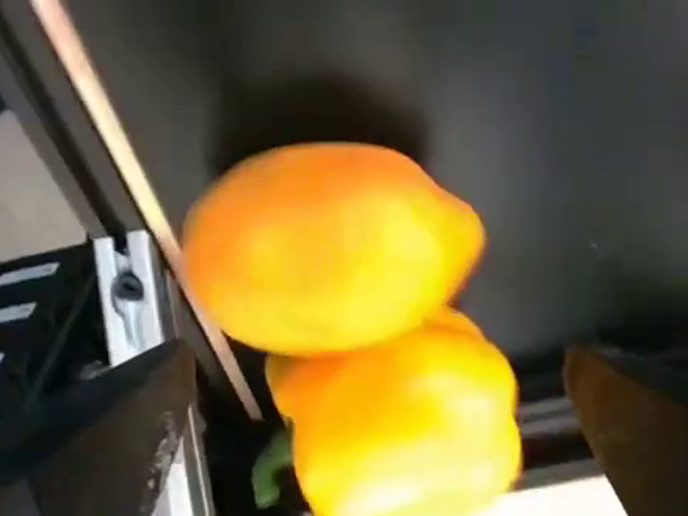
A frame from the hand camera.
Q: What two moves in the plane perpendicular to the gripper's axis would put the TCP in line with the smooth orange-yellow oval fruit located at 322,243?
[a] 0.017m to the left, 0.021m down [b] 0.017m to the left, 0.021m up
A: [b] 0.017m to the left, 0.021m up
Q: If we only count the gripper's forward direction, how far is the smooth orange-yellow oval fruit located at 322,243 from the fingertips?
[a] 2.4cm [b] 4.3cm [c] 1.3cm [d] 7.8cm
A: [a] 2.4cm
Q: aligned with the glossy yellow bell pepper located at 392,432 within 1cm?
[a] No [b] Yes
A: [a] No
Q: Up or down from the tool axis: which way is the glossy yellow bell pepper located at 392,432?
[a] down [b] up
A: [a] down
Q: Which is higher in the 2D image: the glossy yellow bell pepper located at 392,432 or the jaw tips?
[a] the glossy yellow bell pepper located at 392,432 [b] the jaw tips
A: [b] the jaw tips
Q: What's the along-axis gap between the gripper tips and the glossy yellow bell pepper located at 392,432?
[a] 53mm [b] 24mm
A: [b] 24mm
